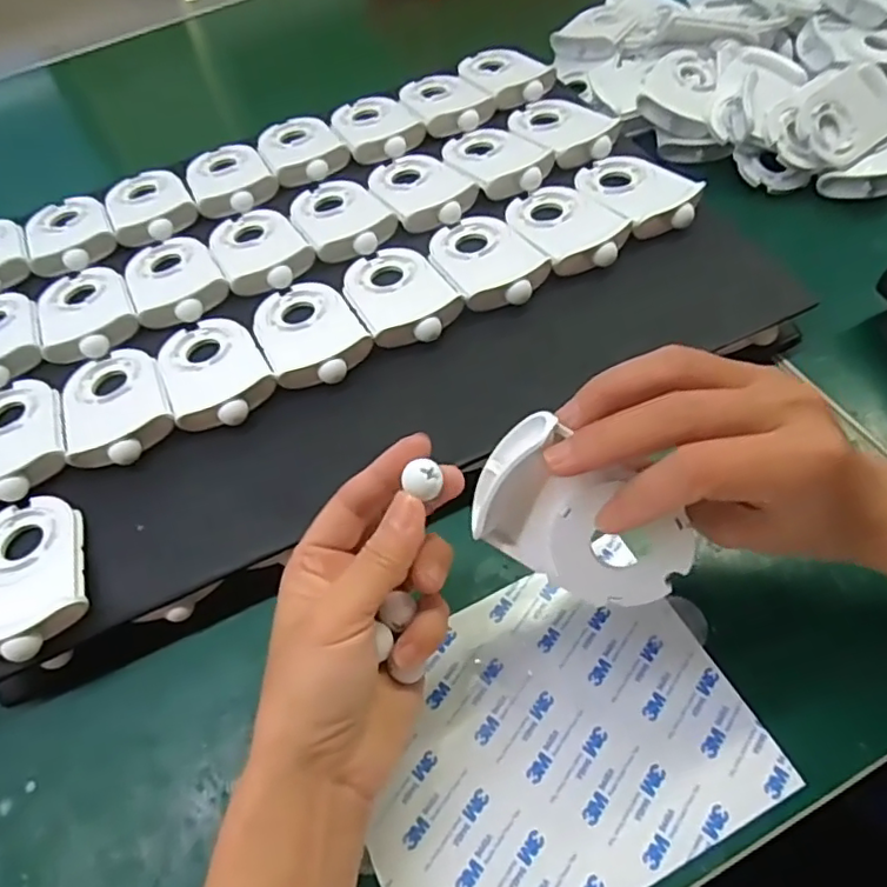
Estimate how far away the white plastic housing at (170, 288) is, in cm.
43.8
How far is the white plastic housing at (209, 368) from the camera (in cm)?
38.6
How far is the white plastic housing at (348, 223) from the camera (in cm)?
45.6
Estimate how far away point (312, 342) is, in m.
0.39
